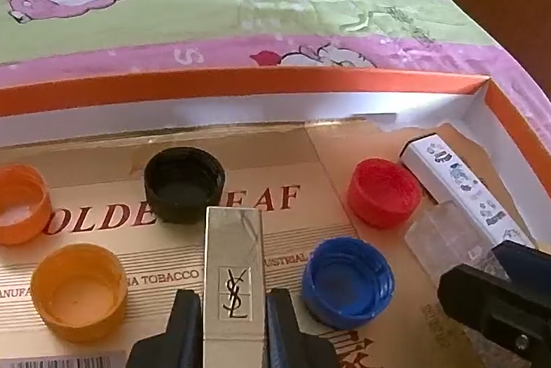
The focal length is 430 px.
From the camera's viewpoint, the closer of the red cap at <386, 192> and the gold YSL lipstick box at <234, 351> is the gold YSL lipstick box.
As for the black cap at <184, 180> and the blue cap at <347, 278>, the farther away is the black cap.
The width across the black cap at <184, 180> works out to 0.03 metres.
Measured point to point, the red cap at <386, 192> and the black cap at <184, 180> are 0.08 metres apart.
